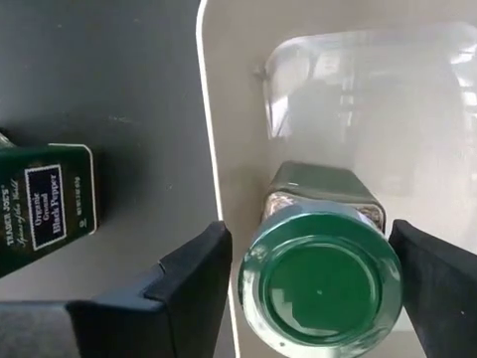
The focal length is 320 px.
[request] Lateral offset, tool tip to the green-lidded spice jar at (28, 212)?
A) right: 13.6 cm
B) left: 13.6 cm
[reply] B
